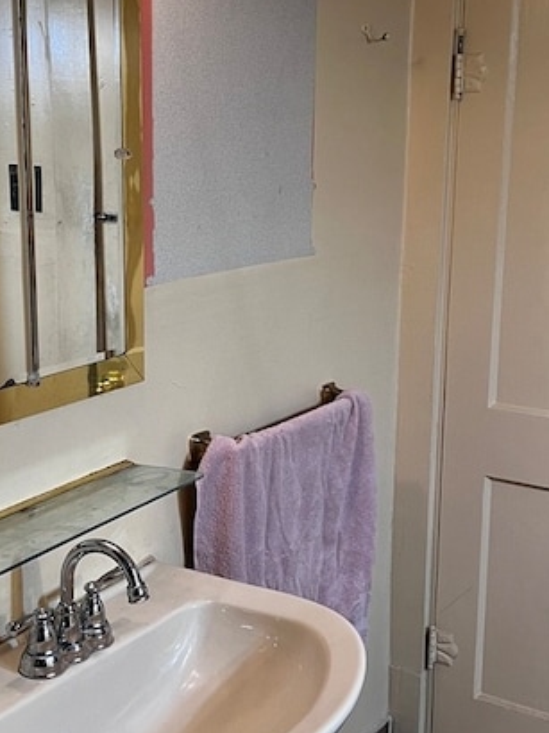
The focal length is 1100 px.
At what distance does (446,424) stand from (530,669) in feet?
1.89

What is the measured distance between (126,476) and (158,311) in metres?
0.27

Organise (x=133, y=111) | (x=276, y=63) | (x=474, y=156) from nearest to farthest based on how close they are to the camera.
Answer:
(x=133, y=111)
(x=276, y=63)
(x=474, y=156)

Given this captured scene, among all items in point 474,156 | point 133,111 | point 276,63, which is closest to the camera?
point 133,111

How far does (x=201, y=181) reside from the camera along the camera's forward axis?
5.94ft

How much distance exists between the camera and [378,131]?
232cm

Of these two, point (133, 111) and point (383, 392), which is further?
point (383, 392)

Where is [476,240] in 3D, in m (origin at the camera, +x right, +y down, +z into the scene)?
(0.43, -0.27, 2.42)

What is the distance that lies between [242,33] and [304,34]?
202 mm

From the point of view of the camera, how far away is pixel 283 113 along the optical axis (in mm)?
1990

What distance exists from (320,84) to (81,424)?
0.87 m

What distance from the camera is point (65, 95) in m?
1.48

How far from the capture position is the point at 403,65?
7.81 ft

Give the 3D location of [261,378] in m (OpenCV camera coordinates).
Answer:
(-0.02, 0.02, 2.04)

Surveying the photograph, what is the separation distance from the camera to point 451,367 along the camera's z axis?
250 centimetres

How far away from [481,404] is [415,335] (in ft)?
0.69

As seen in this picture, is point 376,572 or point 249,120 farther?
point 376,572

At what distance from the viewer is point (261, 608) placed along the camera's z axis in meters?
1.66

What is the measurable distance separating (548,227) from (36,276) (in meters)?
1.26

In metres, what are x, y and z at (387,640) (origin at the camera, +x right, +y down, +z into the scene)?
(0.26, 0.65, 2.64)

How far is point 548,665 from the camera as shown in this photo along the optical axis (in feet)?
8.22

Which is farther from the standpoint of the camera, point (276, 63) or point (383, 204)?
point (383, 204)

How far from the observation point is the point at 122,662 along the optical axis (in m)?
1.55
